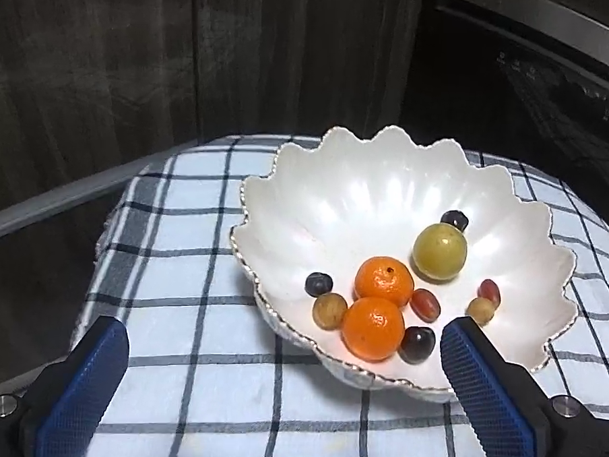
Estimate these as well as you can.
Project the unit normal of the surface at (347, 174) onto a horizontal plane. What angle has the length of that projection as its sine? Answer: ~49 degrees
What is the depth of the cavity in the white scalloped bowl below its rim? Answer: ~6cm
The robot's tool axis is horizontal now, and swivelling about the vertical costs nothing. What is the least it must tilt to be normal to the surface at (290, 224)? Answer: ~48 degrees
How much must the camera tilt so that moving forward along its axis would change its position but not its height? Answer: ~44 degrees
